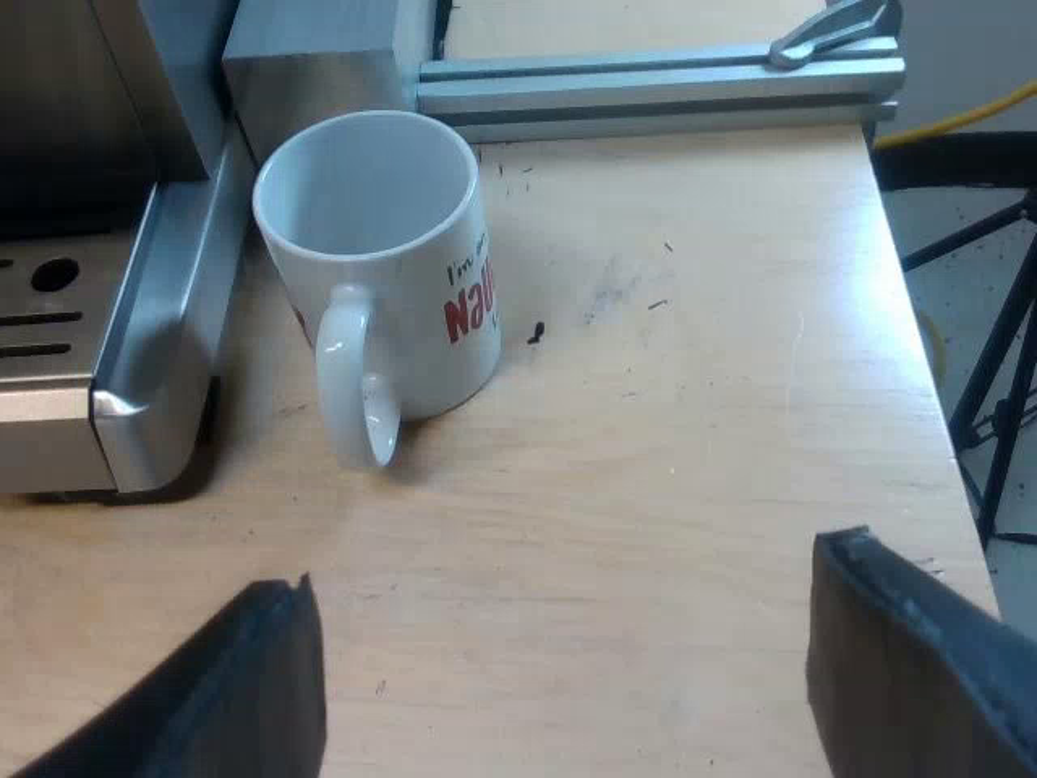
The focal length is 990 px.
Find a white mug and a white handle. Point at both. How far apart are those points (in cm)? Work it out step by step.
White mug: pixel (368, 201), depth: about 40.8 cm
White handle: pixel (358, 401), depth: about 33.7 cm
Difference across the image: about 8.3 cm
Depth difference = 40.8 - 33.7 = 7.1 cm
Straight-line distance = sqrt(difference across the image^2 + depth difference^2) = sqrt(8.3^2 + 7.1^2) = 10.9 cm
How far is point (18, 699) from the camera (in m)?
0.35
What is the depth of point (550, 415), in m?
0.41
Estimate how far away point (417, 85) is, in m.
0.49
